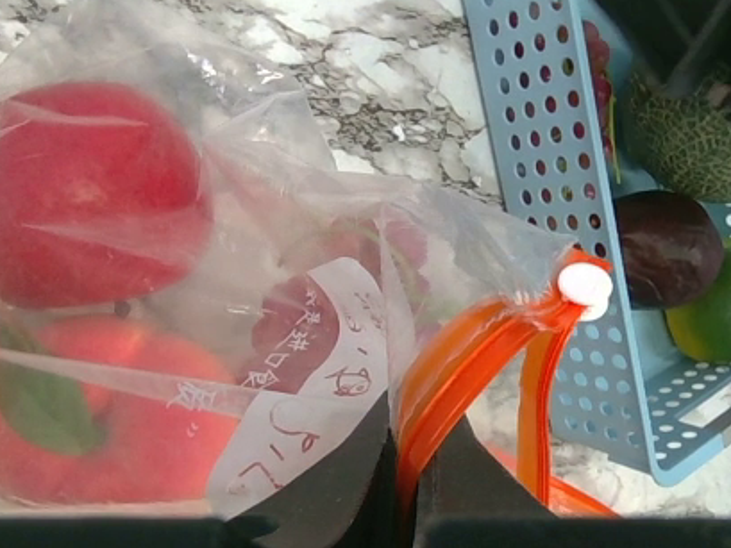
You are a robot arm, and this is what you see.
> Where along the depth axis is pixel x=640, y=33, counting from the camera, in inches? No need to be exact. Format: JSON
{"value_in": 12}
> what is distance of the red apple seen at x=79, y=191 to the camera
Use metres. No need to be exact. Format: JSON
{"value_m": 0.25}
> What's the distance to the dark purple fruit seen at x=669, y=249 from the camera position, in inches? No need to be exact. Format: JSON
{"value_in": 15}
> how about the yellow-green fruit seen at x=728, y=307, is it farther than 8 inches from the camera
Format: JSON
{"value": true}
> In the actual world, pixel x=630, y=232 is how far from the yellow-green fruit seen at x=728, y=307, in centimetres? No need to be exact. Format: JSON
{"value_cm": 10}
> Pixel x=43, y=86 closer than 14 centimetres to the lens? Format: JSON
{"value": false}
